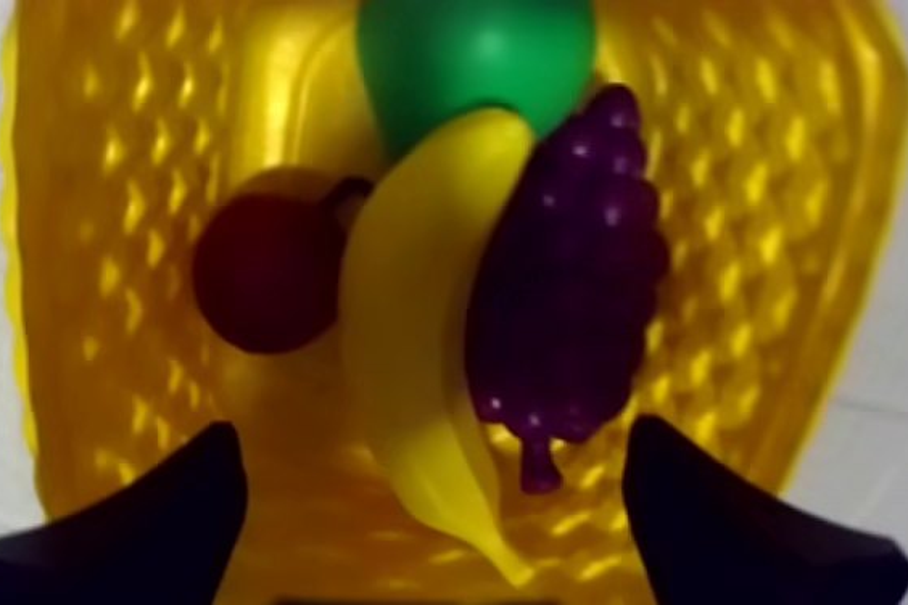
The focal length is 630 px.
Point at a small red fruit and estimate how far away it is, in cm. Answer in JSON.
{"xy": [263, 274], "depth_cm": 15.9}
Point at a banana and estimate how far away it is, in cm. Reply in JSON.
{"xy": [432, 354], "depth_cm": 16.0}
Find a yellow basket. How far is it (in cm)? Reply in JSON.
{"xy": [110, 193], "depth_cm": 11.7}
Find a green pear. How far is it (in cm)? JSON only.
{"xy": [472, 58], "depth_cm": 13.0}
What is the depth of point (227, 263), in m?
0.16
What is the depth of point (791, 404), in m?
0.14
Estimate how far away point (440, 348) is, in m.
0.16
